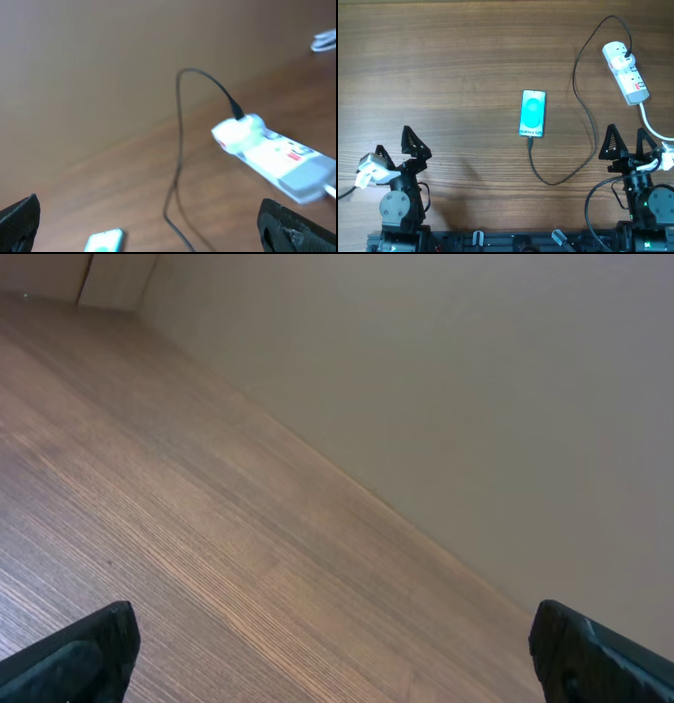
more distant: the point at (203, 131) or the point at (119, 126): the point at (119, 126)
measured distance the point at (121, 147) to the point at (198, 54): 12.8 in
the point at (198, 54) z distance from camera: 22.6 in
the point at (84, 105) observed depth: 24.5 in
